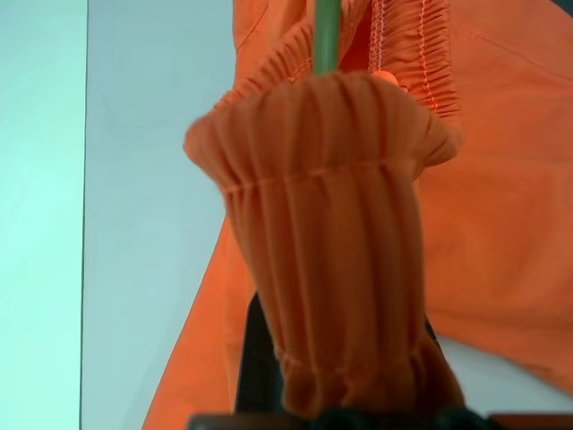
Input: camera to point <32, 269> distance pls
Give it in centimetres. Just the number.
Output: 27.1
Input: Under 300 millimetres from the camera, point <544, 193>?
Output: yes
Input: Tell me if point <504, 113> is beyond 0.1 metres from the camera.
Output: yes
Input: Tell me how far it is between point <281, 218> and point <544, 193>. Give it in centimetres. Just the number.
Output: 16.0
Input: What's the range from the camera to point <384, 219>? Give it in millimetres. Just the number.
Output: 64
